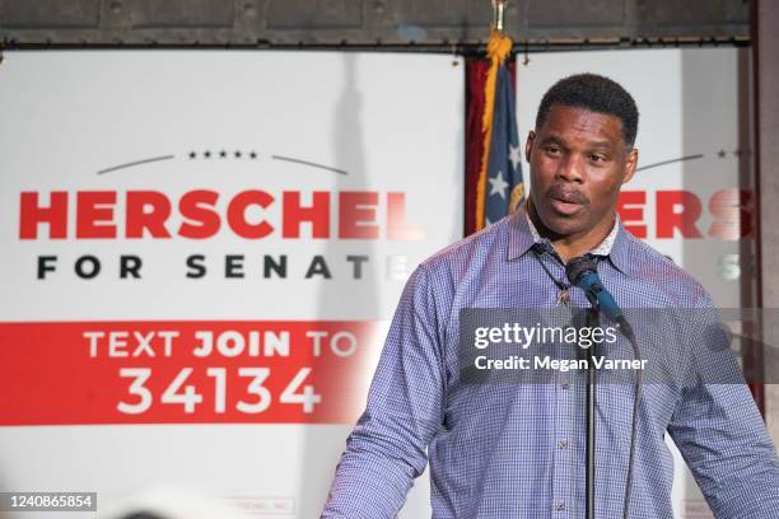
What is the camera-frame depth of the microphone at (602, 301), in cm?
282.9
